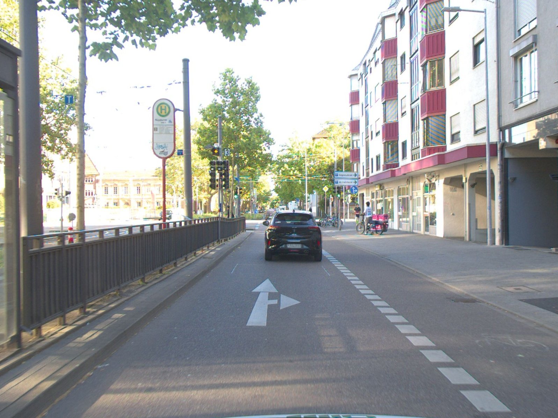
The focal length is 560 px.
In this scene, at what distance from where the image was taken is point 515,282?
441 inches

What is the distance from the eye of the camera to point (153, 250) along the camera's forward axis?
1034cm

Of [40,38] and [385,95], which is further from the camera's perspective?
[385,95]

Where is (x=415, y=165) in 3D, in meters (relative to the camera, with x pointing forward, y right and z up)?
(29.53, 7.21, 2.21)

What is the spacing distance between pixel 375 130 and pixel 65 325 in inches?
1704

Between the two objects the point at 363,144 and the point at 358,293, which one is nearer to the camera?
the point at 358,293

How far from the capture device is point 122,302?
7810mm

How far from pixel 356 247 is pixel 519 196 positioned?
21.4 ft

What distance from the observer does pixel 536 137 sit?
1826 cm

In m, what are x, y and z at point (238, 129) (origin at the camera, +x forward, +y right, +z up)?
(33.93, -2.46, 4.55)

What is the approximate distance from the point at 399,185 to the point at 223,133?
1298 centimetres

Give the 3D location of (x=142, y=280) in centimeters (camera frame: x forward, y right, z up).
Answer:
(967, -231, -116)

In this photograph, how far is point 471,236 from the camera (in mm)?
24917

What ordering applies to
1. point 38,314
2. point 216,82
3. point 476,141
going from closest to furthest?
1. point 38,314
2. point 476,141
3. point 216,82

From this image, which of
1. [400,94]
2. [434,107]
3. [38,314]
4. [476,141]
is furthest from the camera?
[400,94]

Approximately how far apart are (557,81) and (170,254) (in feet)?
41.1

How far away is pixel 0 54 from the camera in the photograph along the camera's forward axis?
191 inches

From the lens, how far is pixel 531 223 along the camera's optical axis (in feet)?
69.0

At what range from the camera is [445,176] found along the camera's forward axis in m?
28.3

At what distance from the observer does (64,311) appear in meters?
6.20

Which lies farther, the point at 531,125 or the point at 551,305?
the point at 531,125

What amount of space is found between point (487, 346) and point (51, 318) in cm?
475

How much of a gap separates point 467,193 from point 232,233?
11.1 m
